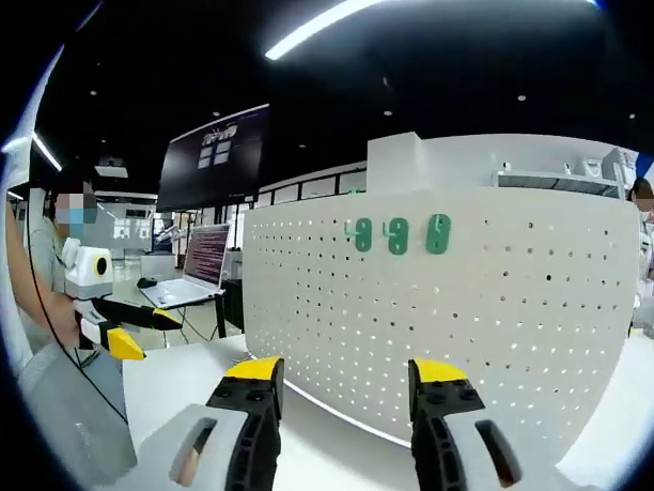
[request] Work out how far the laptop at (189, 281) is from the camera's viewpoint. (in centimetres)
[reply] 83.0 centimetres
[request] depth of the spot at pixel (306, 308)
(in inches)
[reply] 14.6 inches
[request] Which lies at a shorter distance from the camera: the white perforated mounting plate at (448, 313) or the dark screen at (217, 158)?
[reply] the white perforated mounting plate
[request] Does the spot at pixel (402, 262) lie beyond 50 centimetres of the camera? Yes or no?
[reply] no
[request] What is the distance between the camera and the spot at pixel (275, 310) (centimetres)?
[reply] 43.1 centimetres
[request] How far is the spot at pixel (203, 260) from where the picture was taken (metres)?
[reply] 0.802 metres
